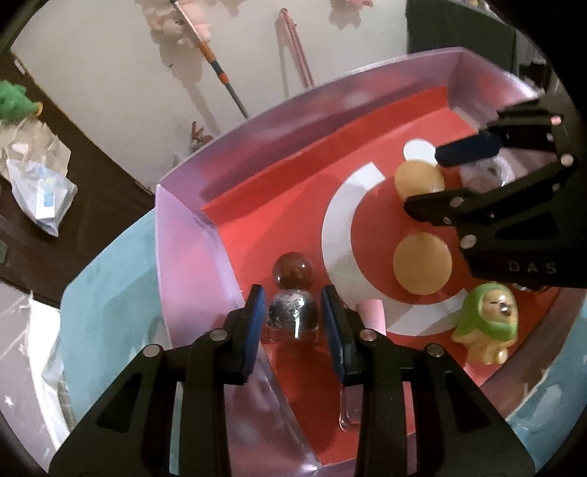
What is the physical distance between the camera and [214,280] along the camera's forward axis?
6.08 inches

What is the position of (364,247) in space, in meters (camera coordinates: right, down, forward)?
(0.049, 0.009, 0.146)

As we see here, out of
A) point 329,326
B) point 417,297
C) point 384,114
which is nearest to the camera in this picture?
point 329,326

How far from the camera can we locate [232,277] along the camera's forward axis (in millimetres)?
164

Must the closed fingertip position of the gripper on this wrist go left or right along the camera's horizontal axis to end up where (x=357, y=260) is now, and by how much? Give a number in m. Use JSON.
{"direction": "right", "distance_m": 0.044}

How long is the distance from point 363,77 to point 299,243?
0.435 feet

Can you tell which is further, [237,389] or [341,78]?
[341,78]

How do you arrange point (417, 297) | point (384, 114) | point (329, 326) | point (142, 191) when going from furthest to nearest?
point (142, 191), point (384, 114), point (417, 297), point (329, 326)

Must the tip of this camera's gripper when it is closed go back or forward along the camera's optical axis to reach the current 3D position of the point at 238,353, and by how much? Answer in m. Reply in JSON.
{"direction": "back", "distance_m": 0.060}

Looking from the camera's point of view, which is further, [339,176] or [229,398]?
[339,176]

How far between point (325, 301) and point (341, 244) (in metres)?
0.059

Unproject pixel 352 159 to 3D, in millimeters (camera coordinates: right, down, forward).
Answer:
(50, -61, 172)

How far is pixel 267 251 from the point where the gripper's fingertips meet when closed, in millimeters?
44

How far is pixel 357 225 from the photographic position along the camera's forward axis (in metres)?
0.154

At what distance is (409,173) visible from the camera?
0.137 m

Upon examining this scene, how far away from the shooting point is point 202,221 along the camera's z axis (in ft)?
0.565

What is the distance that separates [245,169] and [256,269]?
7.4 cm

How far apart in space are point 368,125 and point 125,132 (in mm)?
1148

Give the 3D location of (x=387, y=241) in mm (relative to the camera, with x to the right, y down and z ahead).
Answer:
(64, 5, 143)

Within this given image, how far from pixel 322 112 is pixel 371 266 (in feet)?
0.366

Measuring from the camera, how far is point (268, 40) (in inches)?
28.62

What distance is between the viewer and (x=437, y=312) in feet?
0.373

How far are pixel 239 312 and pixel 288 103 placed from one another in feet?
0.417

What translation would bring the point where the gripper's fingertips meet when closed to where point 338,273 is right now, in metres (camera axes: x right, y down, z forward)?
(0.031, -0.009, 0.014)

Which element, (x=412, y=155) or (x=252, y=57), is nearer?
(x=412, y=155)

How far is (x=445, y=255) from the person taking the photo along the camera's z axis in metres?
0.112

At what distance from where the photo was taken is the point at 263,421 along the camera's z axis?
0.333 feet
